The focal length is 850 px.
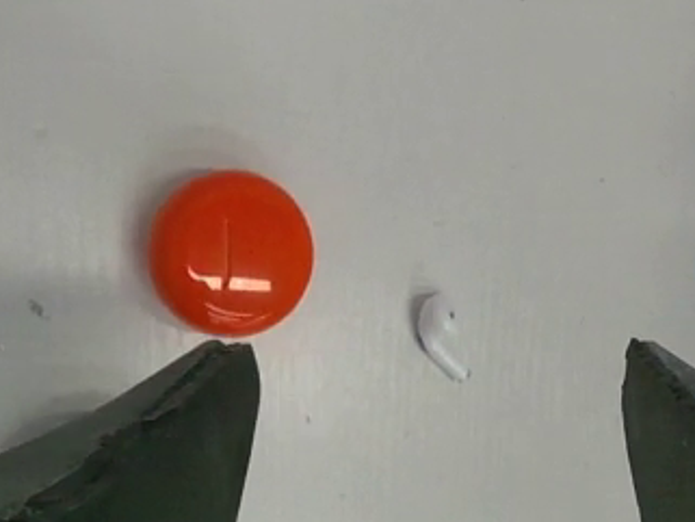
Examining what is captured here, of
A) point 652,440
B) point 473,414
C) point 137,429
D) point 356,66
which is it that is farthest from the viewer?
point 473,414

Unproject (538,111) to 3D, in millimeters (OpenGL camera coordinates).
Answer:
(75, 58, -326)

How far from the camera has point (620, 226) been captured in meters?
0.347

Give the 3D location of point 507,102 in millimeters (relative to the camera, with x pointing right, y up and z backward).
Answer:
(61, 60, -319)

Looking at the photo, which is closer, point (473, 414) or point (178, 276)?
point (178, 276)

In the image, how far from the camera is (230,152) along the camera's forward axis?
0.875ft

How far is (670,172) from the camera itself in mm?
362

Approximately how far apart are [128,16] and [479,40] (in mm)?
128

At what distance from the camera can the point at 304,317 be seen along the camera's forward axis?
0.278m

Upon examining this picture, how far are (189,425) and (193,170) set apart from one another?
0.507 feet

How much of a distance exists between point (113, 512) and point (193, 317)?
0.153 meters

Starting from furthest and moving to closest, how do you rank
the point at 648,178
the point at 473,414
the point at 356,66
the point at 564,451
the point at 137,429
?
the point at 648,178 > the point at 564,451 > the point at 473,414 > the point at 356,66 > the point at 137,429

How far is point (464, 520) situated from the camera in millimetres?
306

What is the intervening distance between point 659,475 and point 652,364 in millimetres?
17

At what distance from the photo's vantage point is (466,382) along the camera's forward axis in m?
0.307

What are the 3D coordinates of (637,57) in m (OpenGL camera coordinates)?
(0.125, 0.088, -0.354)

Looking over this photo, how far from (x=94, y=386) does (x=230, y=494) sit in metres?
0.120

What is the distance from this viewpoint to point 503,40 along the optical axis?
31.9 centimetres

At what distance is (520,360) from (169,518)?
22.7 centimetres

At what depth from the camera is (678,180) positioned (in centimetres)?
36.4

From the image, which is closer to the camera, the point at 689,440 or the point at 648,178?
the point at 689,440

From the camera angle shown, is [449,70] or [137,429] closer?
[137,429]

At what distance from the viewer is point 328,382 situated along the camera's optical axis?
0.921 ft
